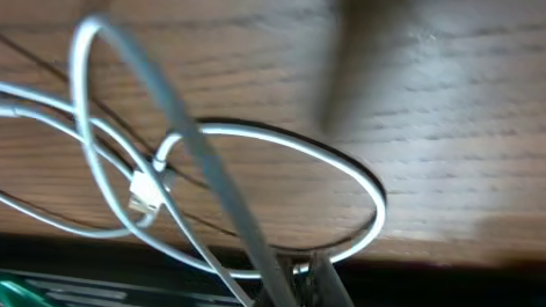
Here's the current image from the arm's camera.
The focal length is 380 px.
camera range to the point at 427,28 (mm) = 73
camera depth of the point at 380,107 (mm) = 90
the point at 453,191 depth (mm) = 106
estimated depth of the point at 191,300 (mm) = 187
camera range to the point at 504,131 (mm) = 86
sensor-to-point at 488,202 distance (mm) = 106
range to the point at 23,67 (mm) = 113
